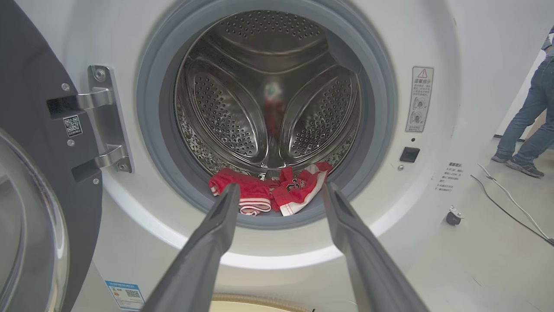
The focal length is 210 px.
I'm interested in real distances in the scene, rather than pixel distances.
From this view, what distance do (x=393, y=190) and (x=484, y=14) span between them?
0.746ft

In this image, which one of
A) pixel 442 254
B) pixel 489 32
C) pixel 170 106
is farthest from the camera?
pixel 442 254

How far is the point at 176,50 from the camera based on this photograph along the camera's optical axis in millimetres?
234

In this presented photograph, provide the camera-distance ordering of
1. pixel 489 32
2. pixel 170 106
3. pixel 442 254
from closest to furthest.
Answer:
pixel 489 32 < pixel 170 106 < pixel 442 254

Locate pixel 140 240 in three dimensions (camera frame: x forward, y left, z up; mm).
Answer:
(352, 233, -125)

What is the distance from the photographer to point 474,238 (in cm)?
103.8

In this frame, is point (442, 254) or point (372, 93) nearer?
point (372, 93)

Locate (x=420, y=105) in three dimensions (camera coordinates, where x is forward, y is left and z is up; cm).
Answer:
(26.2, -17.9, 7.6)

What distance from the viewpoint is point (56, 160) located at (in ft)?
0.679

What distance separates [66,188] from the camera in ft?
0.716

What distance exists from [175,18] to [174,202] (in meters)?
0.250

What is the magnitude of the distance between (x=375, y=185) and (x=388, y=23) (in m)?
0.207

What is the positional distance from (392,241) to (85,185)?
1.461ft

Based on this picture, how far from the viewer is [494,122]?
0.834 feet

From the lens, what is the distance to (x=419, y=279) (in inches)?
28.47

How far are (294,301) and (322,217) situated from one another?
0.237m

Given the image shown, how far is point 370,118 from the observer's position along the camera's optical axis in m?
0.276

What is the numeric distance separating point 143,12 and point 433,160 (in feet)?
1.274

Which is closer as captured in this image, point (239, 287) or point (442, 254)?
point (239, 287)

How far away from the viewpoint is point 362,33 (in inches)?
8.82

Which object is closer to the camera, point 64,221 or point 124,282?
point 64,221

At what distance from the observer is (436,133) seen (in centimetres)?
27.2

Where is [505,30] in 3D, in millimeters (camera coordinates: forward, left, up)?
(208, -241, 144)
